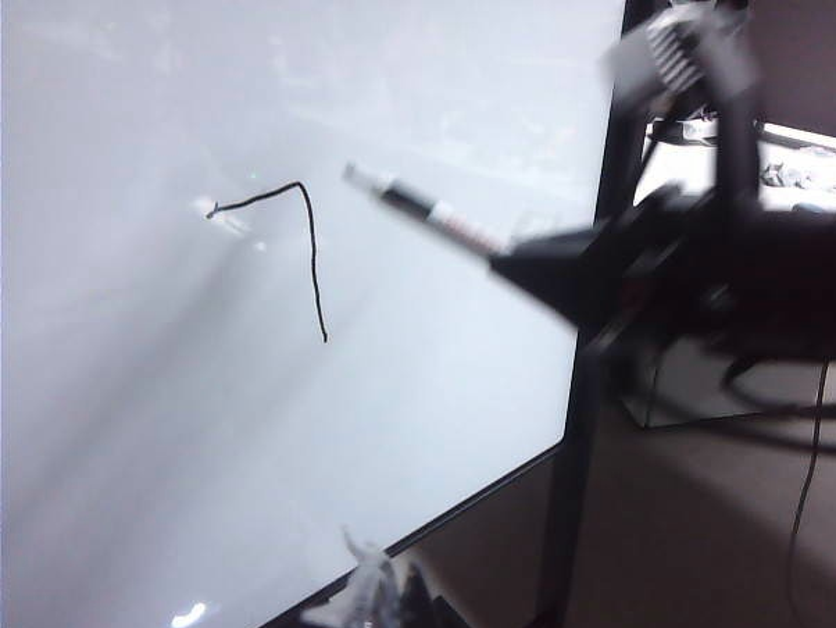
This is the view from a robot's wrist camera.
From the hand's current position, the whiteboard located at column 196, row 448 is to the left.
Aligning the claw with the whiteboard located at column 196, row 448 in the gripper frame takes 16.1 cm left and 18.2 cm down.
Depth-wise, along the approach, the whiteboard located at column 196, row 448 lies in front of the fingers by 25.6 cm.
